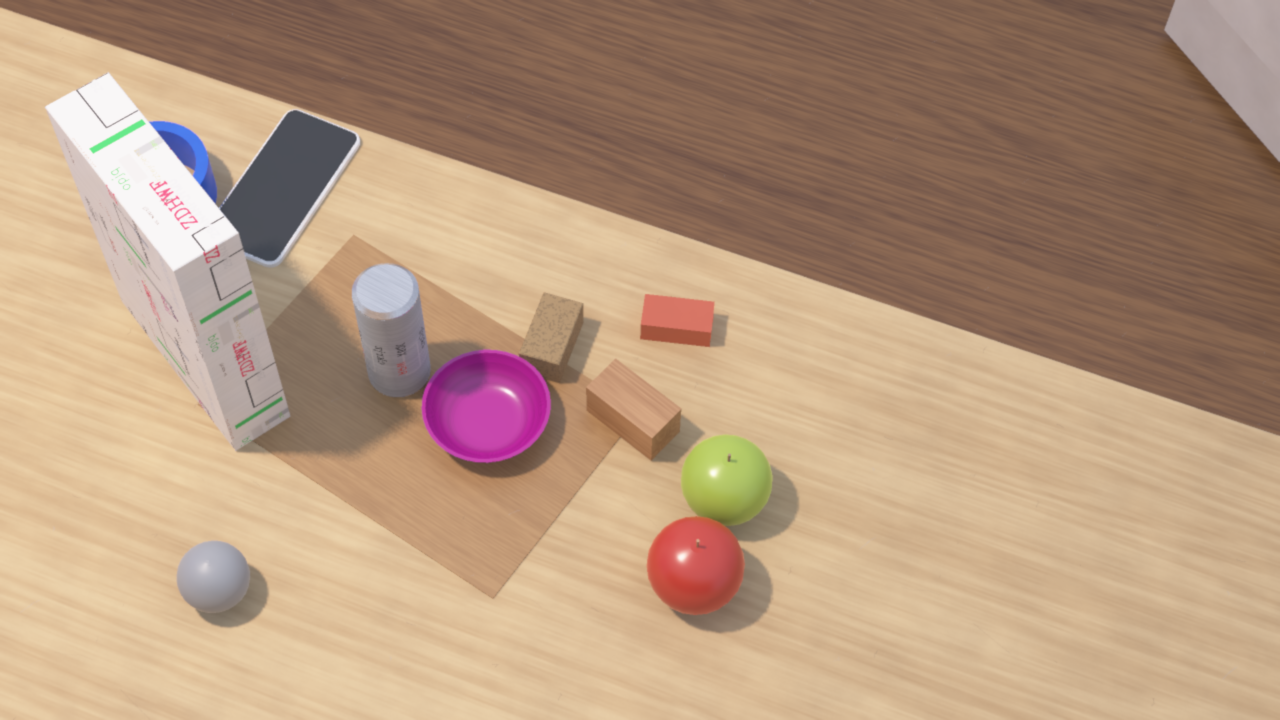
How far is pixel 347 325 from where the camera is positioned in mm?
1725

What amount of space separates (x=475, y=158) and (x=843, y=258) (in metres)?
0.50

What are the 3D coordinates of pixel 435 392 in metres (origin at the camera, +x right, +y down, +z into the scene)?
(-0.171, 0.027, 1.671)

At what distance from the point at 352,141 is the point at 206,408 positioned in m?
0.30

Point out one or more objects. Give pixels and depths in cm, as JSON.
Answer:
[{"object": "phone", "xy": [287, 184], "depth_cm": 179.0}, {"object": "block", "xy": [677, 320], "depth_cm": 170.5}]

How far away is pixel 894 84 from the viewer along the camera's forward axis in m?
2.71

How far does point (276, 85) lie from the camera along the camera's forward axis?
2.70m

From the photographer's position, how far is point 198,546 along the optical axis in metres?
1.56

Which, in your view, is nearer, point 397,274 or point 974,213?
point 397,274

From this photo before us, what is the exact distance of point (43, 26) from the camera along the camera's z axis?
188.7cm

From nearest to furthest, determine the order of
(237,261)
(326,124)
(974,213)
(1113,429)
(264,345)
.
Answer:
(237,261)
(264,345)
(1113,429)
(326,124)
(974,213)

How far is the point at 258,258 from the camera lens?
5.743 ft

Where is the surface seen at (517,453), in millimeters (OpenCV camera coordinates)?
(-100, 76, 1634)

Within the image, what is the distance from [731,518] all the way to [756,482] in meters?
0.04

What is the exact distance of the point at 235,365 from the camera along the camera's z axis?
1.57 metres

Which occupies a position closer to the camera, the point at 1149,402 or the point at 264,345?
the point at 264,345

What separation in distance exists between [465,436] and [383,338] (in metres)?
0.12

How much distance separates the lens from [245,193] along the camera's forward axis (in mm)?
1785
